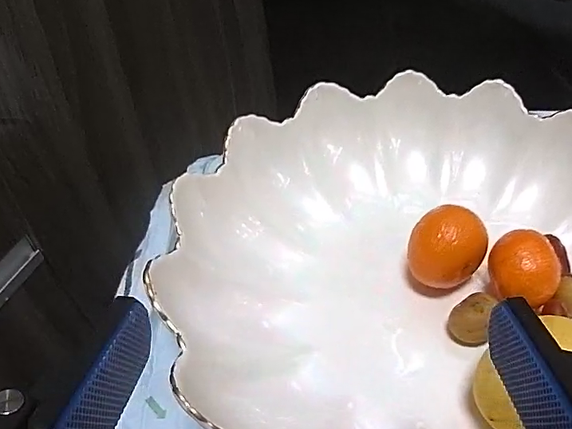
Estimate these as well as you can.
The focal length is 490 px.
Input: Which side edge, left or right, would the large orange @ (451, 238) leave the frame through if it took the shortest horizontal path out?
Output: right
Input: Which half of the frame is the better place to drop a tool that must not touch the large orange @ (451, 238), right or left?
Output: left
